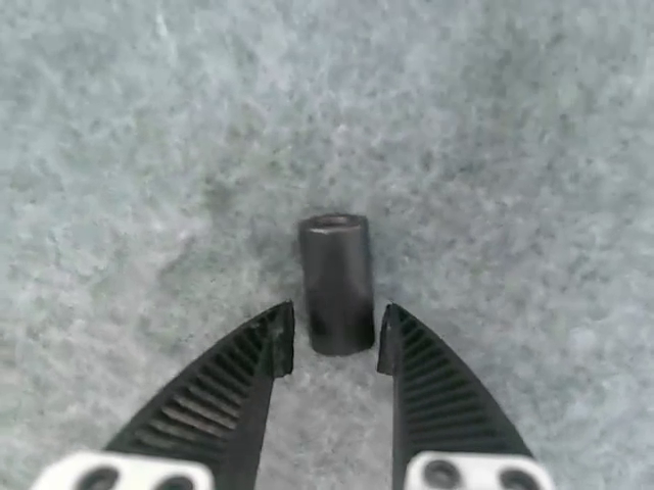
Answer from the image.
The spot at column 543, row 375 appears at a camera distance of 14.7 cm.
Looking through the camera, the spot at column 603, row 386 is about 15.0 cm away.
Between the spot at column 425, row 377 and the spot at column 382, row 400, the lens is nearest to the spot at column 425, row 377.
